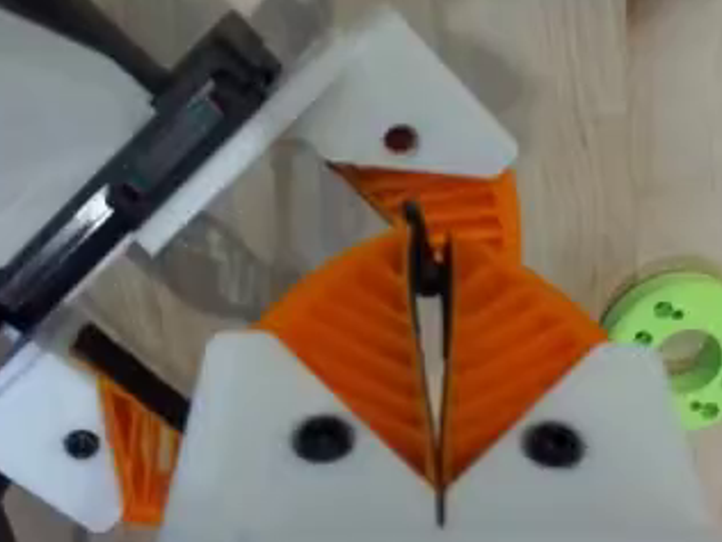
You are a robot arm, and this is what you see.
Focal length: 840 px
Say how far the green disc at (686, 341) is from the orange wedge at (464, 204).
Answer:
Looks like 26.2 cm.
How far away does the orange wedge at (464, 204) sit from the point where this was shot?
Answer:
23.6 cm.
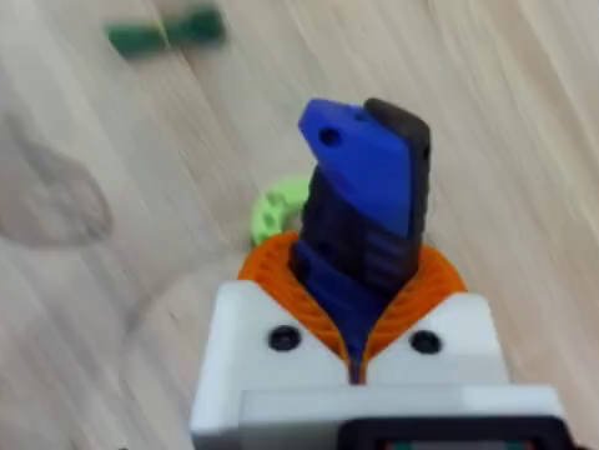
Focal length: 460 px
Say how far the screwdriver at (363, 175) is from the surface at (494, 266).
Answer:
Looks like 33.4 cm.
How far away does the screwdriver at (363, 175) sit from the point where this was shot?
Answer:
15.7 cm.
